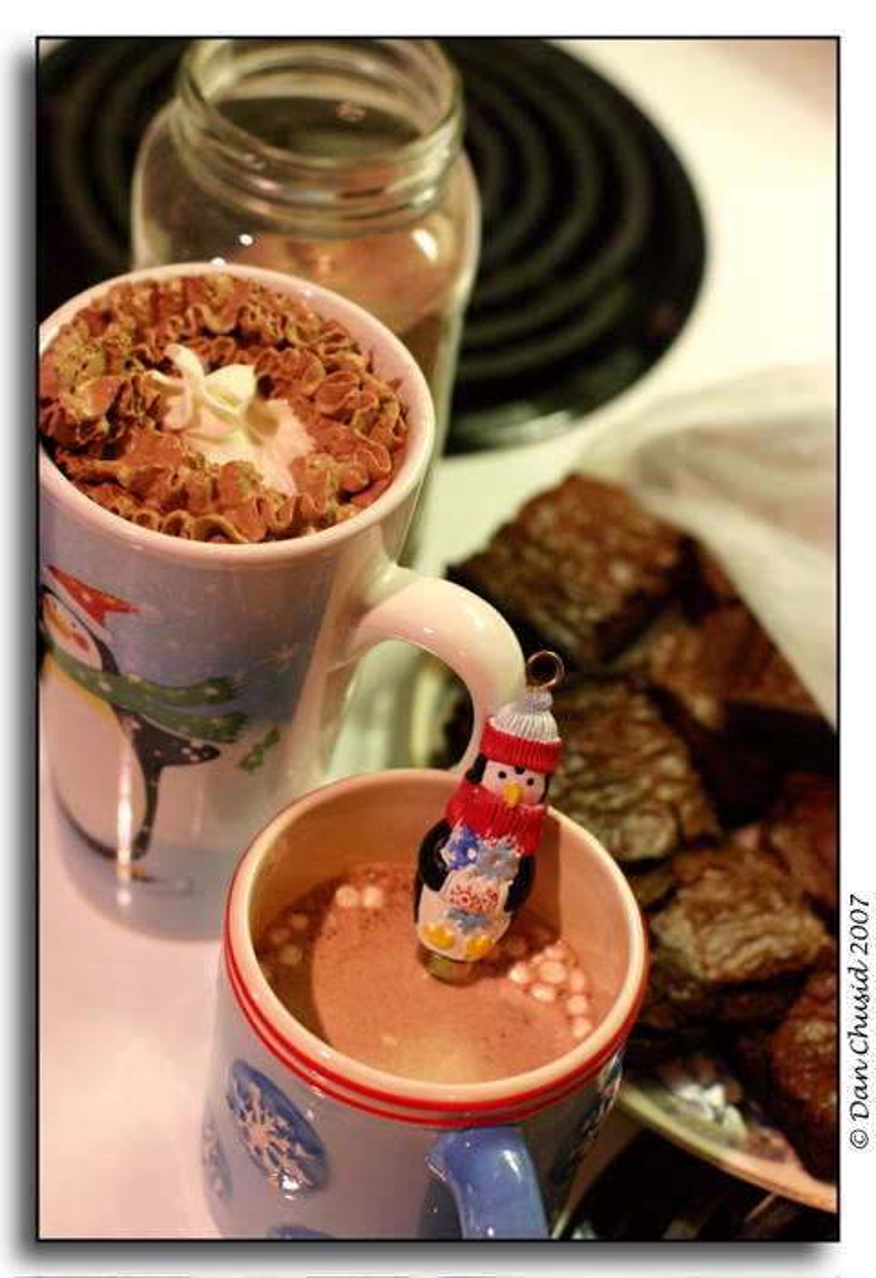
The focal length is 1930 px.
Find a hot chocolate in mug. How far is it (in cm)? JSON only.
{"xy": [227, 658], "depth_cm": 41.3}
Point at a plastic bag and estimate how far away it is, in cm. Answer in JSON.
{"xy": [750, 497], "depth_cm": 60.0}
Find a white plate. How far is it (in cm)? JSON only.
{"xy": [668, 1085], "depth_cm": 47.1}
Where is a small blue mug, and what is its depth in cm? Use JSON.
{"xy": [376, 1120], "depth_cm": 37.2}
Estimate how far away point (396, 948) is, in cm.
43.2
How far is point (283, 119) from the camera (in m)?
0.546
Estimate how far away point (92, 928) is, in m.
0.494
